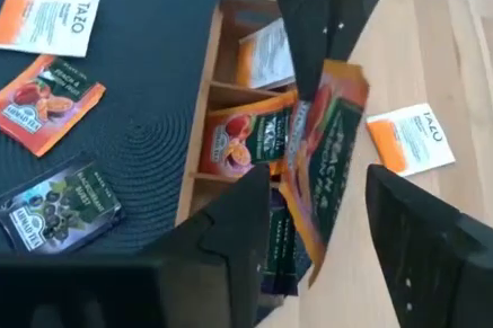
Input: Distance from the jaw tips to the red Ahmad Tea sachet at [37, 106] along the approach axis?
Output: Approximately 19.2 centimeters.
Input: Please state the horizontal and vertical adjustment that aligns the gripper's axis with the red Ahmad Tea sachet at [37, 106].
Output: It's 22.0 centimeters left and 3.6 centimeters down.
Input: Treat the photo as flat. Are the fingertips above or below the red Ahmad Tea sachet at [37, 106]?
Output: The fingertips appear below the red Ahmad Tea sachet at [37, 106] in the photo.
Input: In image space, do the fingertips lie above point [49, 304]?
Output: Yes.
